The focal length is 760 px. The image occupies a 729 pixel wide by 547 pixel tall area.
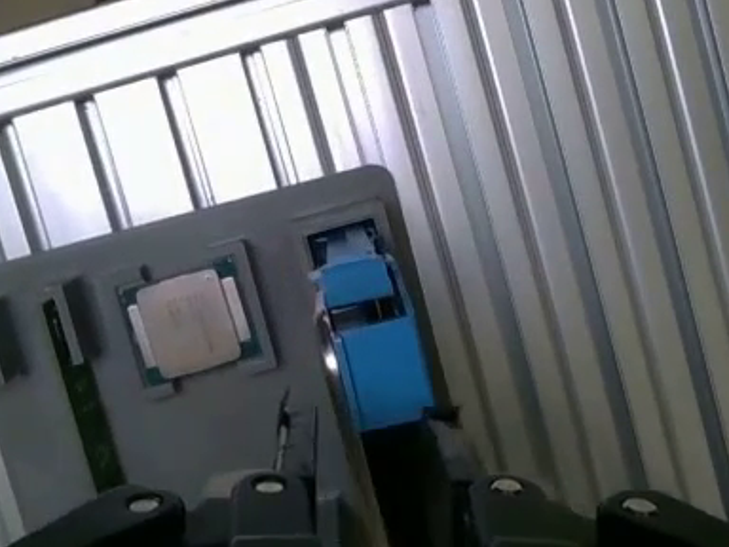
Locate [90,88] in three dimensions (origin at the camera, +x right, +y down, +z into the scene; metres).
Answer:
(-0.126, -0.085, 0.332)

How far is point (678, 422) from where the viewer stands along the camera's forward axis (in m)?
0.361

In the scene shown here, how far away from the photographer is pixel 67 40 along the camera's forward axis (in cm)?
32.9

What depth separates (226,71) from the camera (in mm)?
336

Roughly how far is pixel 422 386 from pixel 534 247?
0.562 ft

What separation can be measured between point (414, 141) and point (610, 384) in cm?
14.3

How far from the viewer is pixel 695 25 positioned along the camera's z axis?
0.348 meters

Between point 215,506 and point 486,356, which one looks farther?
point 486,356

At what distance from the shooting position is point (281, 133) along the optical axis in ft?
1.117

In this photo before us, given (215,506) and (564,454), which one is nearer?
(215,506)

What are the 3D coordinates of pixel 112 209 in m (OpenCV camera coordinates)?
(-0.116, -0.029, 0.338)

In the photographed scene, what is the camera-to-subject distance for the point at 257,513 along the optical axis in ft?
0.349

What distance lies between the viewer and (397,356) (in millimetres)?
198

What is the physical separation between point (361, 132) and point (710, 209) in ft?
0.540

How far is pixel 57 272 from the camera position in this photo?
32.3 cm

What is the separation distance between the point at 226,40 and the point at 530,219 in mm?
162

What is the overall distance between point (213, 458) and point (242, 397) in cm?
3.1

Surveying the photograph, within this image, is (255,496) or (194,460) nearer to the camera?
(255,496)

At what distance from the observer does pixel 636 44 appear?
0.346 m

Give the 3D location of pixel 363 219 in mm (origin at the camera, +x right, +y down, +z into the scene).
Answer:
(-1, -24, 325)

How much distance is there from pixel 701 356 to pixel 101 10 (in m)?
0.318
